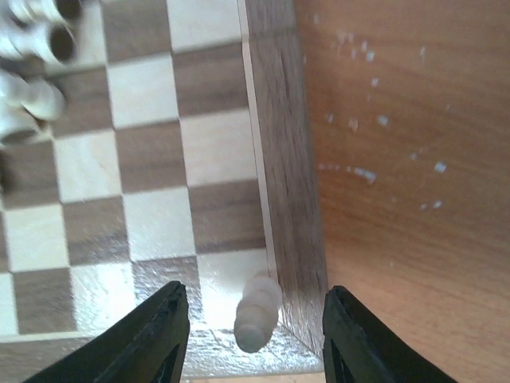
Straight-line distance, gripper fingertips to the small brown-and-cream checked wooden board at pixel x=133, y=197, in metres? Number only. 0.076
